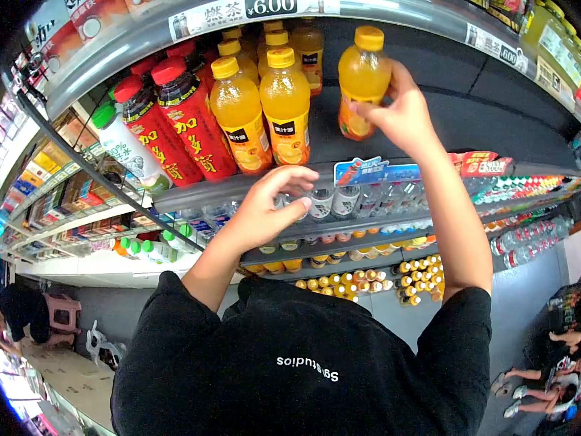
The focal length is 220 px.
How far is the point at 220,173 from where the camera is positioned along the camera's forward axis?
1.159ft

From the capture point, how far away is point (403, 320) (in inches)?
50.26

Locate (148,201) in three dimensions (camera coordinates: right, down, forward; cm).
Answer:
(-28.3, -3.4, 37.8)

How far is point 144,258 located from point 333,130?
0.77 metres

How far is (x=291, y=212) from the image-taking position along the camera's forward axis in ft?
0.86

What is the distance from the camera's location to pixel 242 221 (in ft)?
0.89

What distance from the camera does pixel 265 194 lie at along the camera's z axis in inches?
10.41

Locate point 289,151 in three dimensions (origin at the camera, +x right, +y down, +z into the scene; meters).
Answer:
(-0.003, -0.100, 0.329)

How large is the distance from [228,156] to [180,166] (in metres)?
0.08

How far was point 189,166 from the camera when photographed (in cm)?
33.4

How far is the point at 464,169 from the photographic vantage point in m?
0.38

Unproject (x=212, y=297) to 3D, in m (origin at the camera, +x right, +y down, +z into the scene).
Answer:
(-0.124, 0.123, 0.320)

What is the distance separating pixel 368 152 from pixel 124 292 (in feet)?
6.39

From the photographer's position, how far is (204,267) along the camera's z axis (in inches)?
11.61

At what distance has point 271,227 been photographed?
0.26 m
